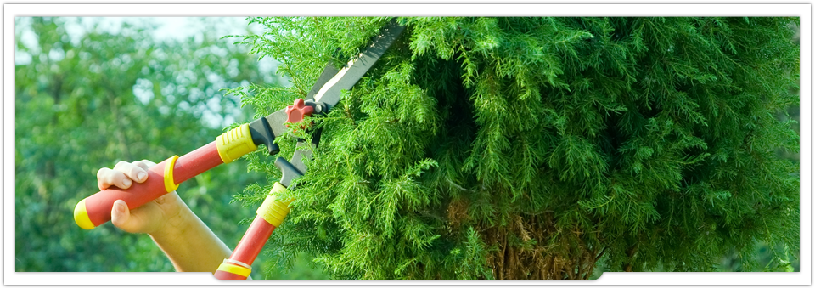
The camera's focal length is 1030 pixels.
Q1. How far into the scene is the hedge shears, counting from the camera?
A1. 149 cm

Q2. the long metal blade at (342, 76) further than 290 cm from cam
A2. no

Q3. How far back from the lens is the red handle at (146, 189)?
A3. 148 cm

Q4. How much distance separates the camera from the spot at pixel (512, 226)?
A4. 151 cm

